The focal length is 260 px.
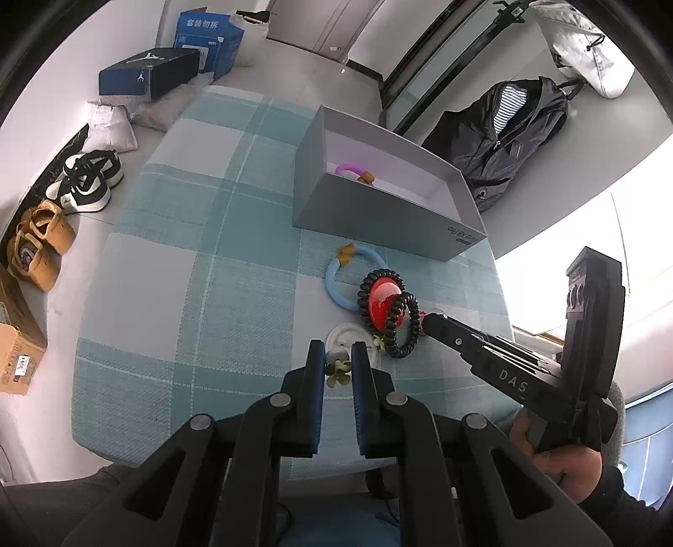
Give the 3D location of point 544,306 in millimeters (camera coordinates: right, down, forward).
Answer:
(728, 66, 692)

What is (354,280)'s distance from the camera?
21.0 centimetres

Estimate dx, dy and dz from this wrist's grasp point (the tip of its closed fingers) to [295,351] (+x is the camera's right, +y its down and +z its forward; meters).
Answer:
(-0.026, 0.008, 0.035)

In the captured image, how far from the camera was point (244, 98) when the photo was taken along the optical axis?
0.788 feet

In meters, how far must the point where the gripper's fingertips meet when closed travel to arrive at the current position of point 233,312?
0.072

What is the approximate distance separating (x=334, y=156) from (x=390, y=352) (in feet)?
0.639

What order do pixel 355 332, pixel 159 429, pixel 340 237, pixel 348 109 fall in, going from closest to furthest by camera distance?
pixel 159 429
pixel 355 332
pixel 340 237
pixel 348 109

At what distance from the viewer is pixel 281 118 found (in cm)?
25.2

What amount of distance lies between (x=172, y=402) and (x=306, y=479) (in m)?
0.097

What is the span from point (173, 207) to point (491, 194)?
23.28 inches

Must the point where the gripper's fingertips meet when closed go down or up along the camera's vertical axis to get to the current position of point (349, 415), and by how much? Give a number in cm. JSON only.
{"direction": "down", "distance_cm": 5.4}

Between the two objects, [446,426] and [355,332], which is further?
[355,332]

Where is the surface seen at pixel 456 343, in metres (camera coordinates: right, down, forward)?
(0.090, 0.042, 0.177)

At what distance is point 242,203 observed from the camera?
0.618ft

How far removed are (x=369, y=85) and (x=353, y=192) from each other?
2.155m

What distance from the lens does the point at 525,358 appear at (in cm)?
17.0

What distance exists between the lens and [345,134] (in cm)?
21.9

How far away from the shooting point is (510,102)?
12.77 inches

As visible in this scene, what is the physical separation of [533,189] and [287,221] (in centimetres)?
55.0

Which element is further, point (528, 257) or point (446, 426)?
point (528, 257)

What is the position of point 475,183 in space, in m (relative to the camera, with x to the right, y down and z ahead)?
(0.304, -0.227, 0.479)

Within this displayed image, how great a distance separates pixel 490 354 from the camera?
129 millimetres

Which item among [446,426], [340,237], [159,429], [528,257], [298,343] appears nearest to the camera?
[446,426]

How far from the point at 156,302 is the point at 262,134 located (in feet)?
0.645

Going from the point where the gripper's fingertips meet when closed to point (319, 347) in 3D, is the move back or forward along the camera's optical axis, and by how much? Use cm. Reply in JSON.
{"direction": "back", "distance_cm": 2.1}

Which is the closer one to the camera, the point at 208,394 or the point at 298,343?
the point at 208,394

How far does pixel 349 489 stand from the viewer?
1.518 ft
